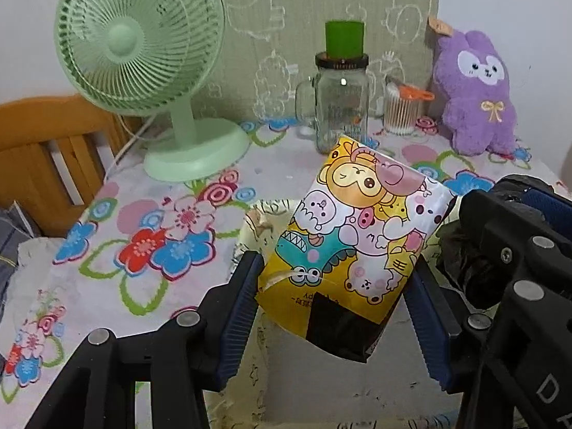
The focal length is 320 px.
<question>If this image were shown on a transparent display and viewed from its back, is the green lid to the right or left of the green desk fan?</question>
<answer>left</answer>
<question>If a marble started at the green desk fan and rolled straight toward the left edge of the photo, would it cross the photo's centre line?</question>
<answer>no</answer>
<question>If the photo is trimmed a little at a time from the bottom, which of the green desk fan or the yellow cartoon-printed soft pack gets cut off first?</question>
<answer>the yellow cartoon-printed soft pack</answer>
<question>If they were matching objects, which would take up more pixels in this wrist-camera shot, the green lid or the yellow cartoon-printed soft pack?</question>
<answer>the yellow cartoon-printed soft pack</answer>
